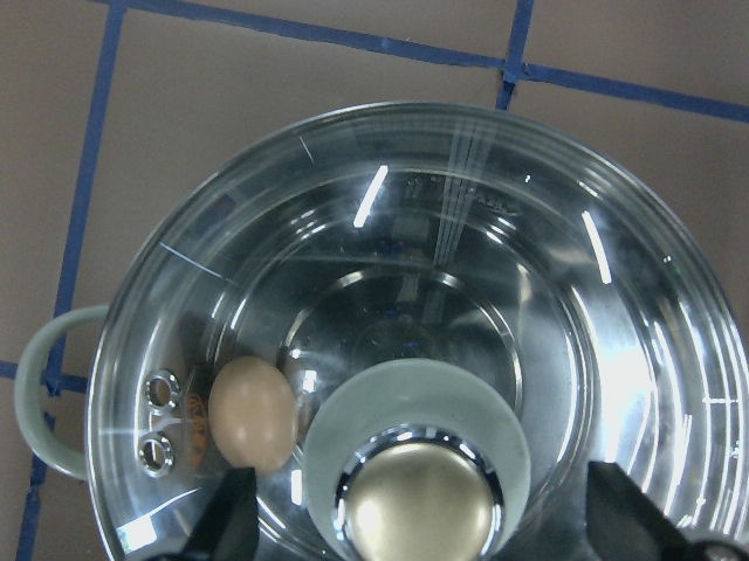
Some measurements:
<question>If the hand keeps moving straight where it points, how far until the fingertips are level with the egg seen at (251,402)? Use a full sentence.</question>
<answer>The remaining forward travel before the fingers are even with the egg seen at (251,402) is 9.8 centimeters.</answer>
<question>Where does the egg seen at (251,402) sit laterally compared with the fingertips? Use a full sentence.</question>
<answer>The left/right gap between the gripper fingers and the egg seen at (251,402) measures 7.2 centimeters to the left.</answer>
